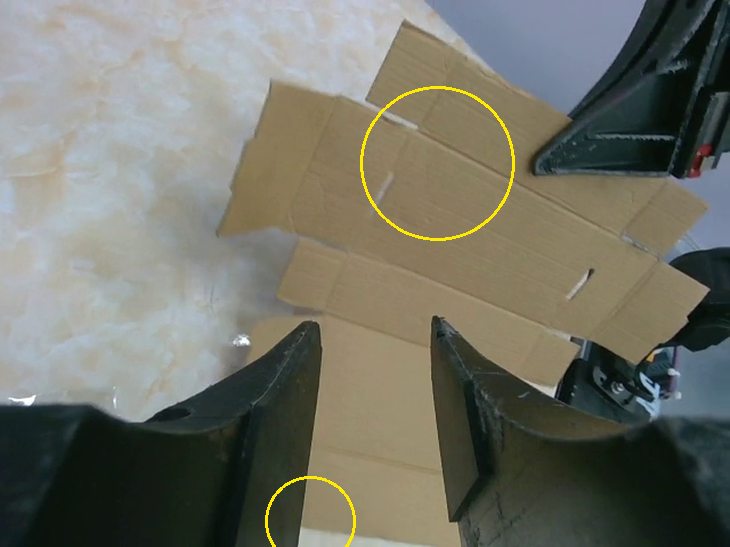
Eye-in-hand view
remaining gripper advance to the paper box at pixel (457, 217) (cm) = 13.7
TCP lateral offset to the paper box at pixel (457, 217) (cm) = right: 5.4
